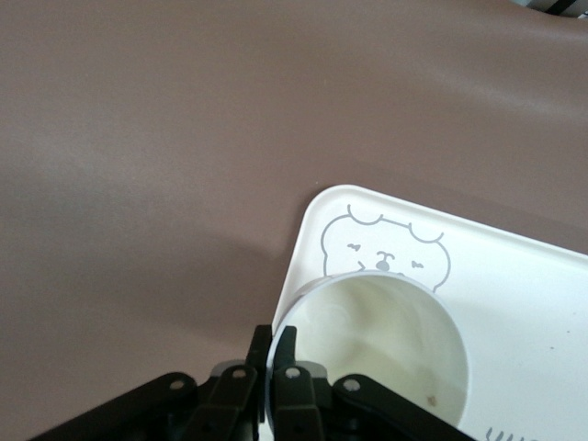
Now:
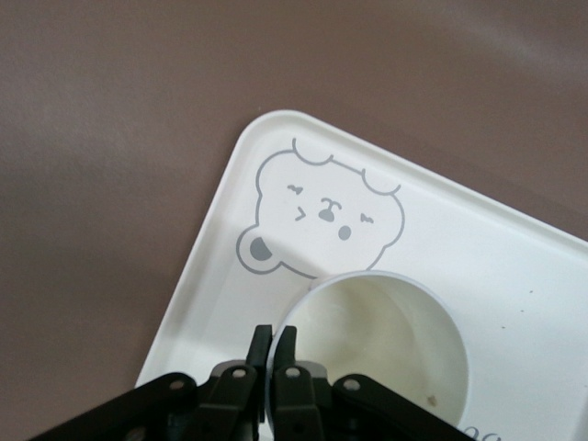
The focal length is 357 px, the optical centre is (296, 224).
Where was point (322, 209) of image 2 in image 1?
[378, 260]
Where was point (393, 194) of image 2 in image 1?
[438, 241]
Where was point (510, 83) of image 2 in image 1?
[531, 131]
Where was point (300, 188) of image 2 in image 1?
[358, 246]
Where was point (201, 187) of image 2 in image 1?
[277, 253]
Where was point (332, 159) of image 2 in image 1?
[382, 218]
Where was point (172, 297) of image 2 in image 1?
hidden
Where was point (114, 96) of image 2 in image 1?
[201, 188]
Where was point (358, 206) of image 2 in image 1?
[409, 255]
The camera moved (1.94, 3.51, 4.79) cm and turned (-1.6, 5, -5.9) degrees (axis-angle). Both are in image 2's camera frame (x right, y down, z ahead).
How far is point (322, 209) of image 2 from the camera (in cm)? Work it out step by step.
Same point in image 1: (378, 260)
Lens distortion: small
Corrected for the turn = (378, 260) rotated by (1.6, -5, 5.9) degrees = (342, 256)
Parallax in y = 256 − 209 = 47 px
Pixels from centre = 256 − 224 = 32 px
Depth = (focal length × move down − pixels from centre × move ahead) / parallax = (357 × 3.51 − 32 × 4.79) / 47 = (1253.07 − 153.28) / 47 = 1099.79 / 47 = 23.4 cm
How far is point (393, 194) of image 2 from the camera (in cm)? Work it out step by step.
Same point in image 1: (438, 241)
Lens distortion: small
Corrected for the turn = (438, 241) rotated by (1.6, -5, 5.9) degrees = (401, 243)
Parallax in y = 243 − 194 = 49 px
Pixels from centre = 243 − 224 = 19 px
Depth = (focal length × move down − pixels from centre × move ahead) / parallax = (357 × 3.51 − 19 × 4.79) / 49 = (1253.07 − 91.01) / 49 = 1162.06 / 49 = 23.7 cm
